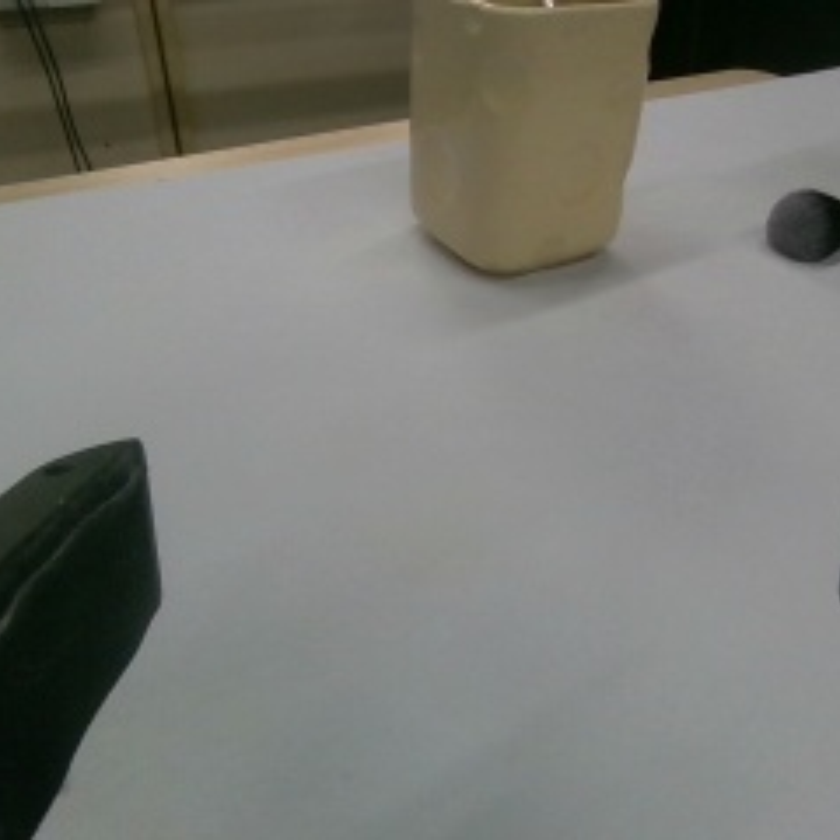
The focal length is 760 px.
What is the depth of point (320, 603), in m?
0.20
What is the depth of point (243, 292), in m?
0.33
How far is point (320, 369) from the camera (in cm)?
28.0
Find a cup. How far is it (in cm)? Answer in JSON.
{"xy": [530, 64], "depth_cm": 27.8}
